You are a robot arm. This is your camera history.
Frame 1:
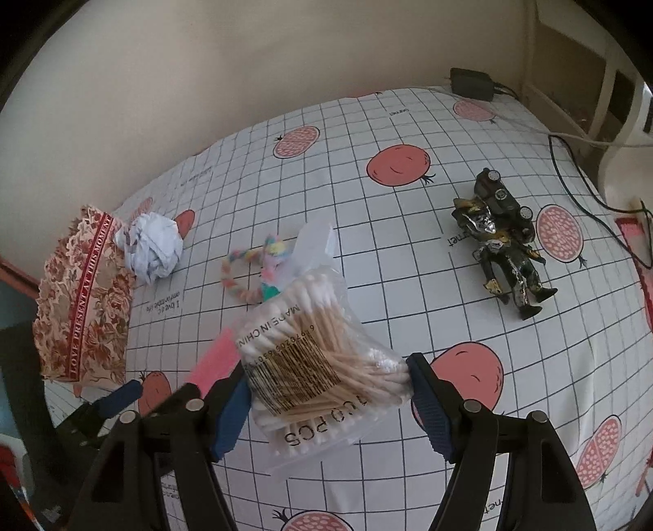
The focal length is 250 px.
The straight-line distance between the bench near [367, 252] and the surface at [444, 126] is 21 centimetres.
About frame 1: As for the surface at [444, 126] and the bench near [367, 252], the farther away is the surface at [444, 126].
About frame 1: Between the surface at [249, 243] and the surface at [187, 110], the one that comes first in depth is the surface at [249, 243].
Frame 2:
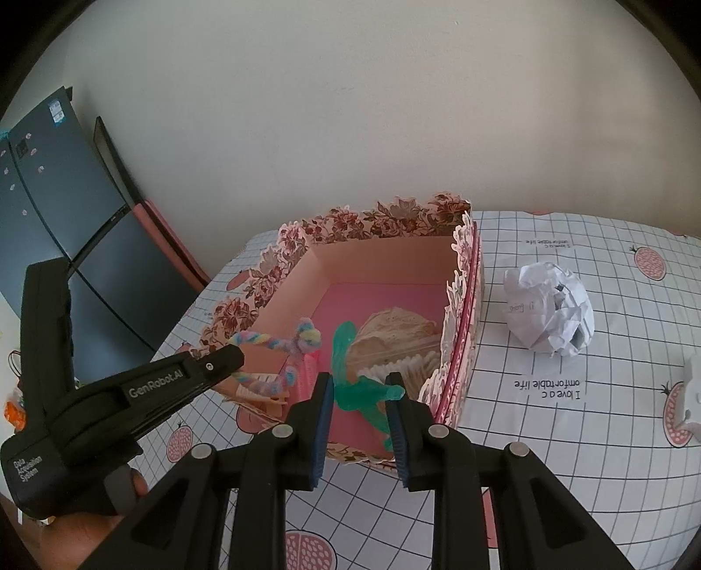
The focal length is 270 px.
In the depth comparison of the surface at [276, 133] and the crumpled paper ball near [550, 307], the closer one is the crumpled paper ball near [550, 307].
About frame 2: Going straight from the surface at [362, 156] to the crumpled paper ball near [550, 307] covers 46 centimetres.
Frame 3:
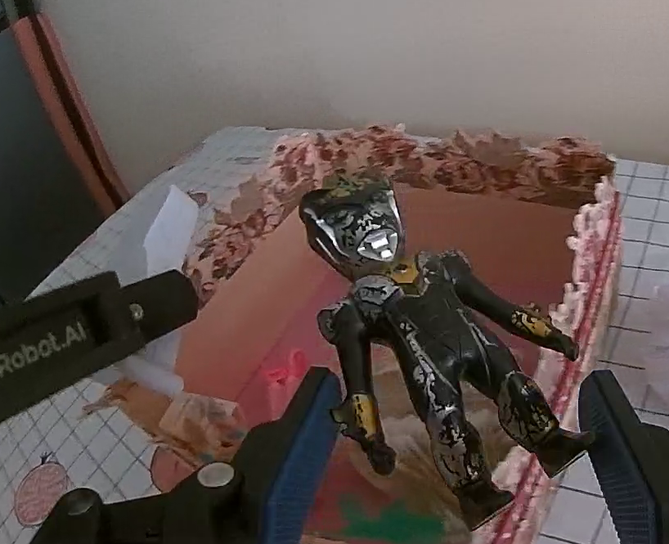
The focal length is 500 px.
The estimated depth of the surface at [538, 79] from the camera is 48 centimetres.
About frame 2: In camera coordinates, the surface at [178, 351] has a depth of 47 centimetres.
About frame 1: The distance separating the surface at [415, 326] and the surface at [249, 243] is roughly 17 centimetres.
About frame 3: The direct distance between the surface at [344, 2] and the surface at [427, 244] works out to 38 centimetres.
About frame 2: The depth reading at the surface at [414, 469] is 6 centimetres.
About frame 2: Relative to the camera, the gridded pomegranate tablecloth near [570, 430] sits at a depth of 15 centimetres.
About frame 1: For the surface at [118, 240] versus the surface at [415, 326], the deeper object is the surface at [118, 240].
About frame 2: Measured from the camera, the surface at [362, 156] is 49 centimetres away.
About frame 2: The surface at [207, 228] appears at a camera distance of 98 centimetres.
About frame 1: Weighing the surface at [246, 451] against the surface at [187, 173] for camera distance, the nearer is the surface at [246, 451].
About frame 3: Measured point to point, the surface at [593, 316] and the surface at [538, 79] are 36 centimetres apart.
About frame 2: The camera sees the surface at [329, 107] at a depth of 42 centimetres.
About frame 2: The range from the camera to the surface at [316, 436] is 8 centimetres.
